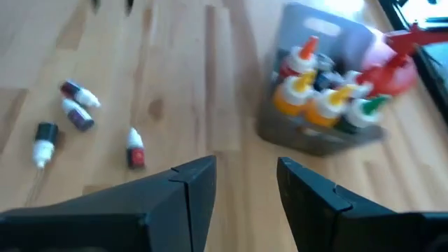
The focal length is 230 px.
Would rotating the camera to the left push the white cap at (302, 66) further from the centre of view? -> Yes
If the picture were gradually cropped from its left side, which of the dark food coloring bottle at (45, 138) or the white cap at (302, 66) would survive longer? -> The white cap
Does a band rising from the image's bottom edge touch the dark food coloring bottle at (45, 138) before it touches the white cap at (302, 66)? -> Yes
